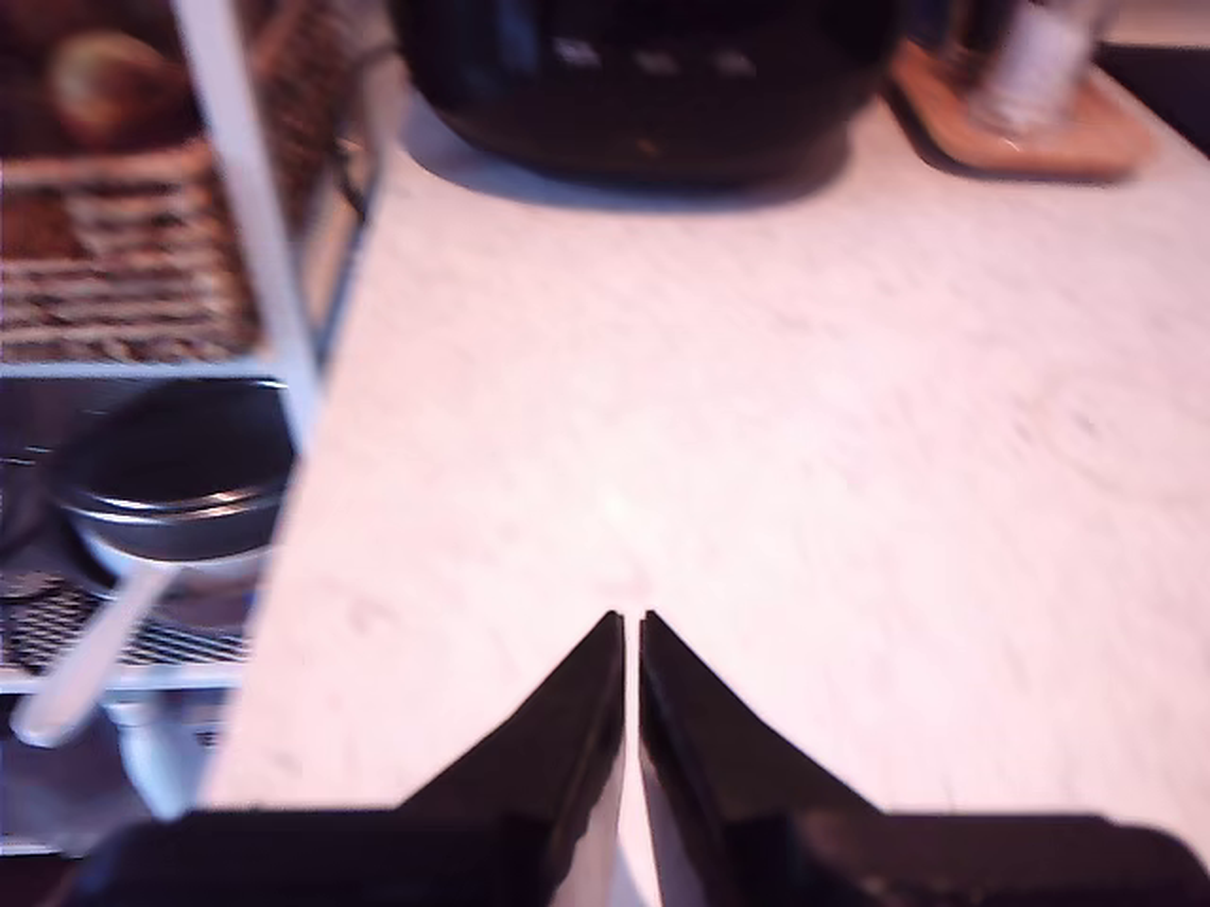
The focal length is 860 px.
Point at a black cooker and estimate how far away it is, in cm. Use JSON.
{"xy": [645, 87], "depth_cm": 34.6}
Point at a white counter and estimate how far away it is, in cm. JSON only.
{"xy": [757, 473], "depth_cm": 28.2}
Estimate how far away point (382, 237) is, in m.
0.378
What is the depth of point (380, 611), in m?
0.235
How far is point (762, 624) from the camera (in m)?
0.238
